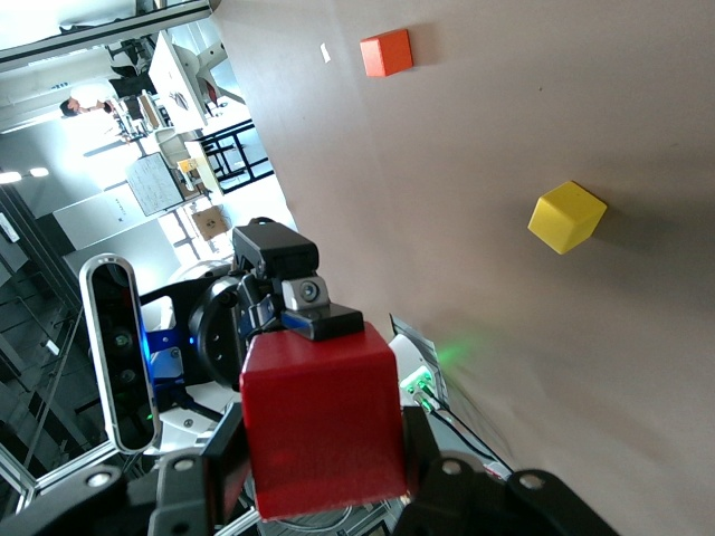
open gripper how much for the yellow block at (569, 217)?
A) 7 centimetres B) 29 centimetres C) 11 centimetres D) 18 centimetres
A)
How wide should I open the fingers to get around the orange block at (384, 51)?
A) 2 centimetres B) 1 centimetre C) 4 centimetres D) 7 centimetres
D)
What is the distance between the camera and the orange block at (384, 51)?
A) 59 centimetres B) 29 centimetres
A)
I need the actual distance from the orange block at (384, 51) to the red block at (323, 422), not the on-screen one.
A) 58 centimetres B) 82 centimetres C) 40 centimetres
A)
